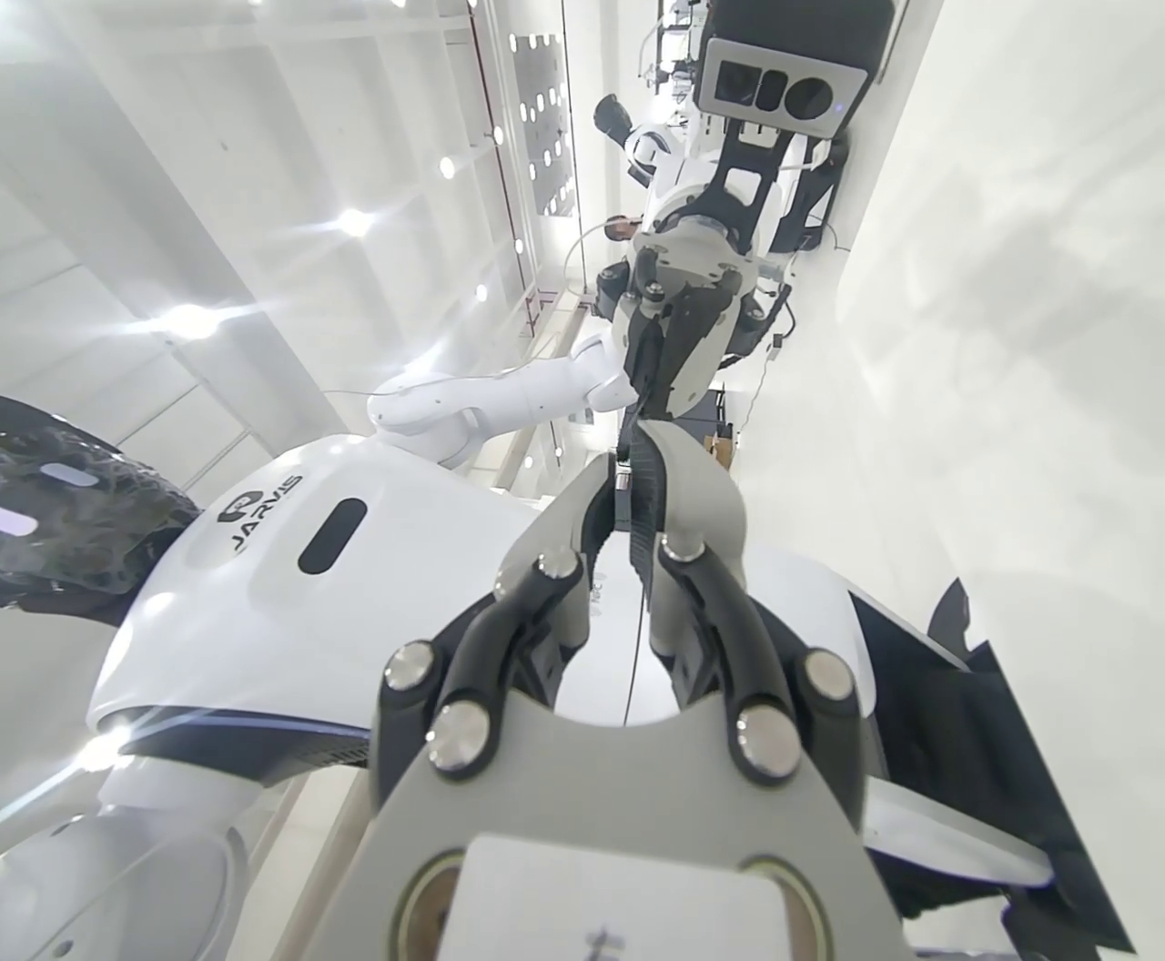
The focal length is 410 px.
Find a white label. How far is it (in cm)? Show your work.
Pixel: (548, 902)
Edge pixels: (454, 898), (782, 898)
Apparent size = 782 - 454 = 328 px
True size: about 3.8 cm
Depth = focal length * true size / apparent size = 410 * 3.8 / 328 = 4.8 cm
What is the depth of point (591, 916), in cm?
4.5
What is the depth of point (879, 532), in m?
1.624
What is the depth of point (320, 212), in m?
4.041
